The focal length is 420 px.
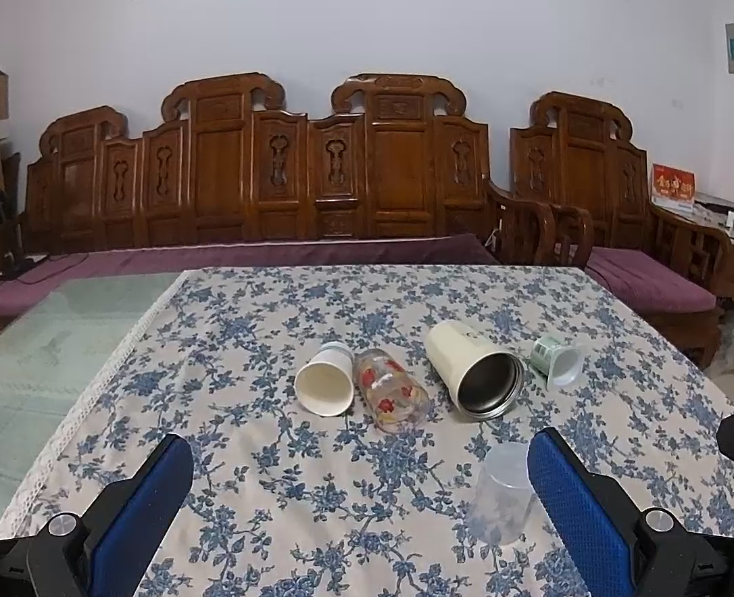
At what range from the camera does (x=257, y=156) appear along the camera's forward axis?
1.505 m

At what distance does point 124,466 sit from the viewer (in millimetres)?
372

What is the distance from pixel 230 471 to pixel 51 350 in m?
0.485

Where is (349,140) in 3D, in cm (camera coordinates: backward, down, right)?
(-150.9, -60.5, -6.4)

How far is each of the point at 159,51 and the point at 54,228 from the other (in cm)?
92.5

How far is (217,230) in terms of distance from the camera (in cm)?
153.8

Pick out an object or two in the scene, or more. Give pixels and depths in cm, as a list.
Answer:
- table (242, 345): 62.1 cm

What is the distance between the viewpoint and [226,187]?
152.2 centimetres

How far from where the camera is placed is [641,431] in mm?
428

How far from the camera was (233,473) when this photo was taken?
38.4 cm

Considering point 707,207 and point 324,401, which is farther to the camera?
point 707,207

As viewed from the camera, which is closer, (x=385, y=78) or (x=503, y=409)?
(x=503, y=409)

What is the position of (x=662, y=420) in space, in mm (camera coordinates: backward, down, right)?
(-442, 160, 403)

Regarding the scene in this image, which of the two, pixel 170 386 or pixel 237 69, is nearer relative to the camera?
pixel 170 386

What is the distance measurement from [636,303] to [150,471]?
1300mm

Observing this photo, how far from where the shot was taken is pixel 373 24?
4.540ft

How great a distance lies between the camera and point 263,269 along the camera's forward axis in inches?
36.39

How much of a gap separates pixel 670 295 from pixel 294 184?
1.393 m
